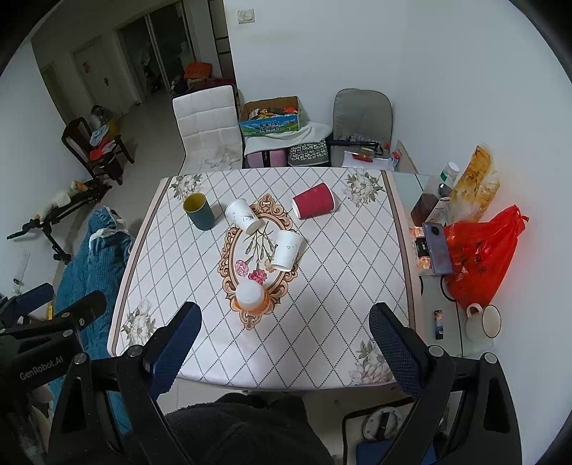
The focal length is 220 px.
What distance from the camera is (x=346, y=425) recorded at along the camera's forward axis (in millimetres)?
905

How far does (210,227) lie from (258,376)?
49.7 centimetres

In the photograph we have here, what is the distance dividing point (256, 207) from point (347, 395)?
1.13 m

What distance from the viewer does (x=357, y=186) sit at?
0.80 m

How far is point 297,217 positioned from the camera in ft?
2.40

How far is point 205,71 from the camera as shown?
241.0 cm

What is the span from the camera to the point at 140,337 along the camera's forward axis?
0.56 metres

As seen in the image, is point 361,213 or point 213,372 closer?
point 213,372

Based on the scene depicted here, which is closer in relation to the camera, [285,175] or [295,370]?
[295,370]

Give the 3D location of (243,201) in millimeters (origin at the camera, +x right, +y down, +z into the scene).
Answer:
(-126, -130, 667)

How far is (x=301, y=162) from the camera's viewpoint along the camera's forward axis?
47.81 inches

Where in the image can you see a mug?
(484, 320)

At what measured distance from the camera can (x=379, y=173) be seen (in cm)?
82.2

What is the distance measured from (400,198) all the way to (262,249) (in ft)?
1.93

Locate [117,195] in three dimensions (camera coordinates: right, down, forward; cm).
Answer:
(-186.0, -54.1, 190.9)

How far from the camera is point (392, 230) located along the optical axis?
0.70 m

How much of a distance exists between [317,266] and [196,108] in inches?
43.08
